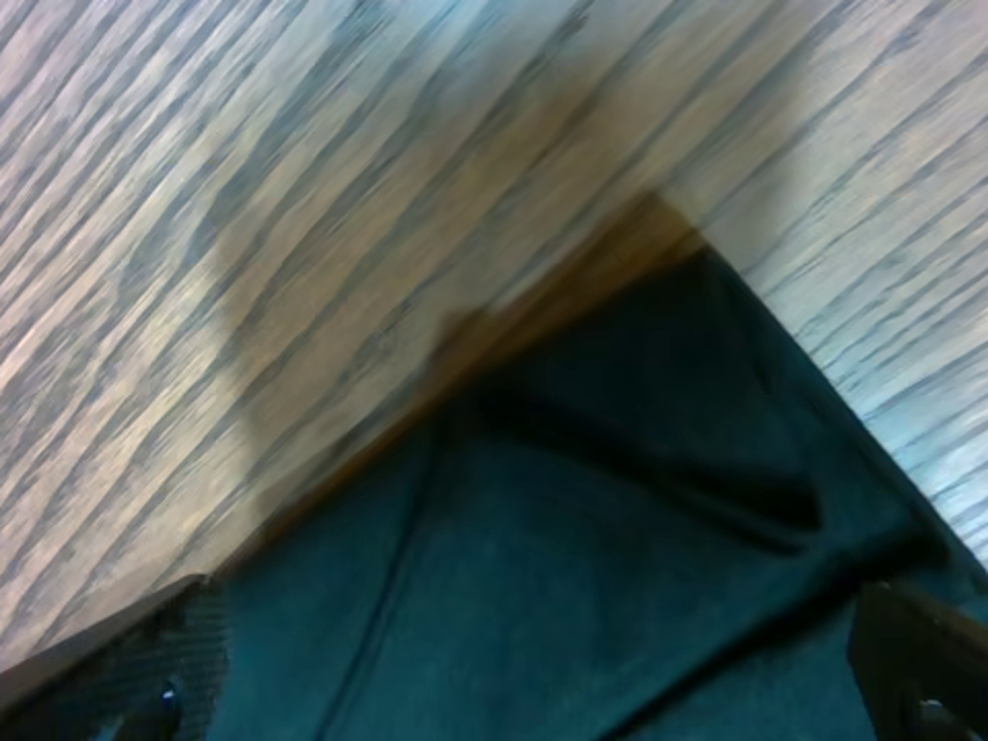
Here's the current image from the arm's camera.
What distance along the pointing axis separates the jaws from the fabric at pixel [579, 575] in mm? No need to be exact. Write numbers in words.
Fifty millimetres
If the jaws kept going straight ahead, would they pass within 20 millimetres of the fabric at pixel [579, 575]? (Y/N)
N
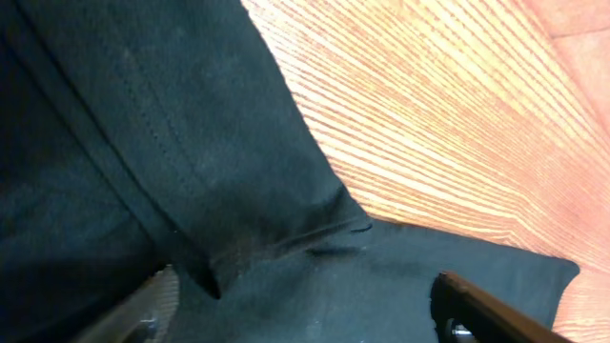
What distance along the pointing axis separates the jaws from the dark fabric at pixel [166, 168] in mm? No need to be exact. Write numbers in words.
Twenty-five millimetres
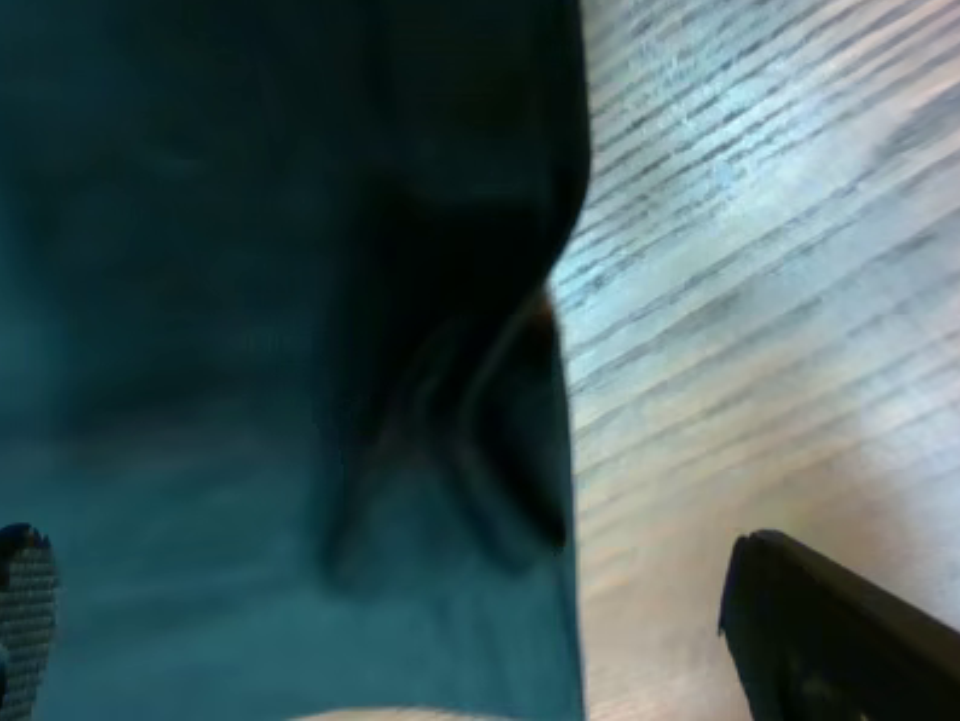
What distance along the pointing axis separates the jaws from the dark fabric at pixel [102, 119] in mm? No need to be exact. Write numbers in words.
Twenty-eight millimetres
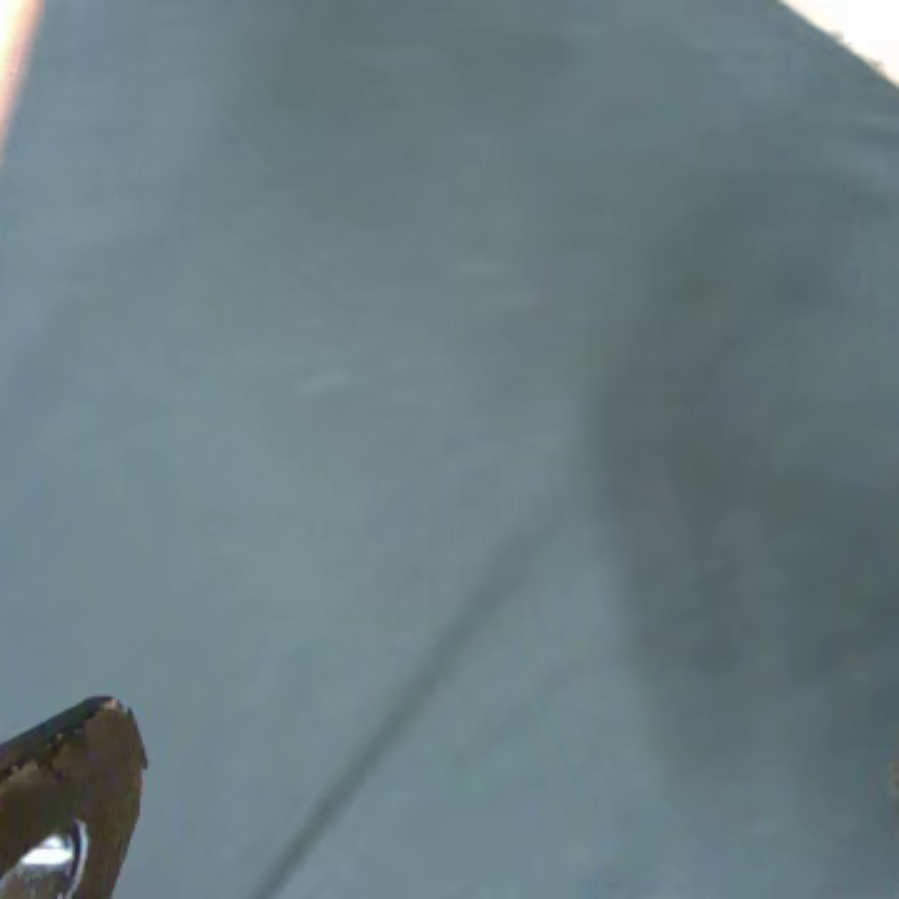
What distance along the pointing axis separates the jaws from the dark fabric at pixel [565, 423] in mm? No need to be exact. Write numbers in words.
One hundred seventeen millimetres
